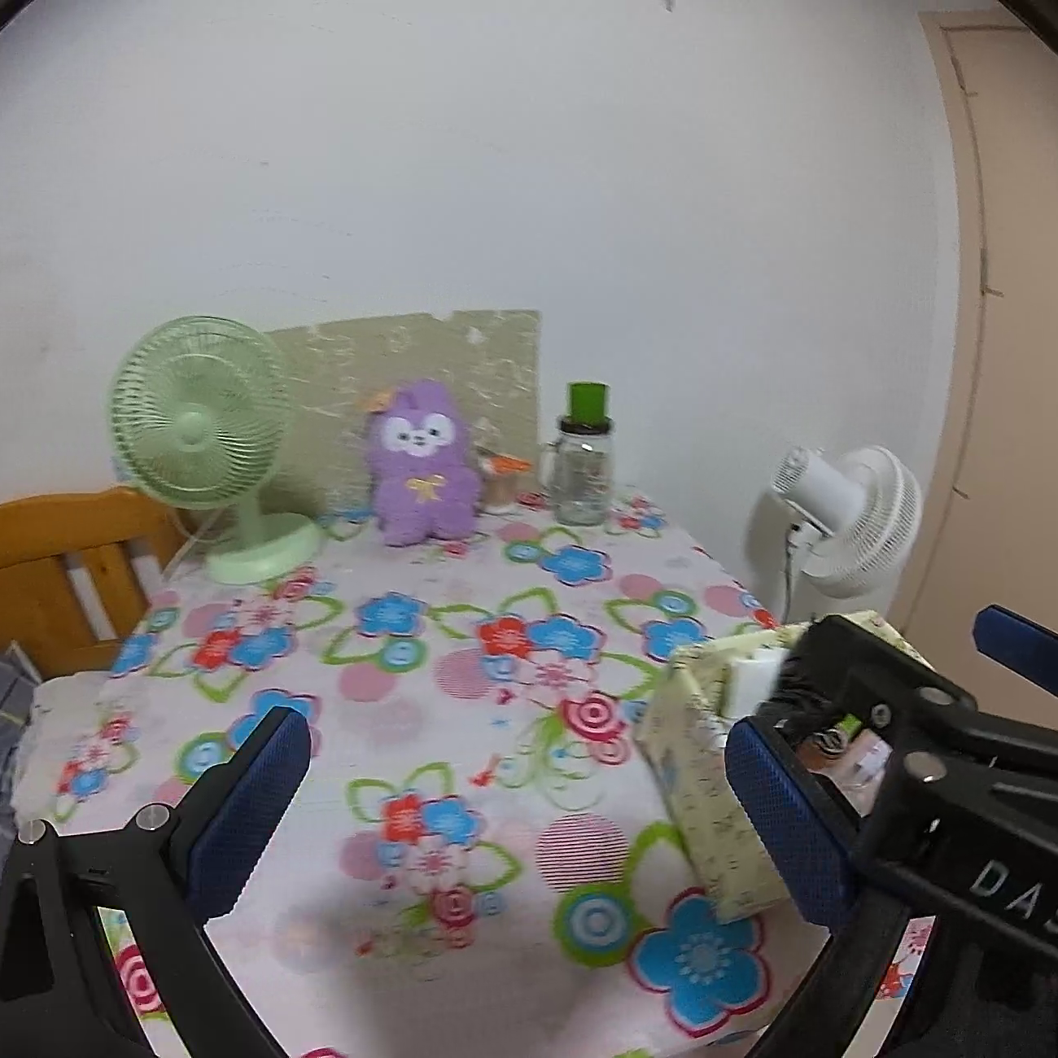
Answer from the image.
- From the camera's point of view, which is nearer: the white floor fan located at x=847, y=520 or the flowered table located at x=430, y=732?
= flowered table
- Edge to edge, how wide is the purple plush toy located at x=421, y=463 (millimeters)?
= 132
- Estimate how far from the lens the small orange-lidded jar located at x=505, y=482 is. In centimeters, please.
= 68.9
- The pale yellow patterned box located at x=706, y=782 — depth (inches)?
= 9.6
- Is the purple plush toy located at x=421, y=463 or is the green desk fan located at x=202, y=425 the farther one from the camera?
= purple plush toy
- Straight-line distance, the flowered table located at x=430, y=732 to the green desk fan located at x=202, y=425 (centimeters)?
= 36.8
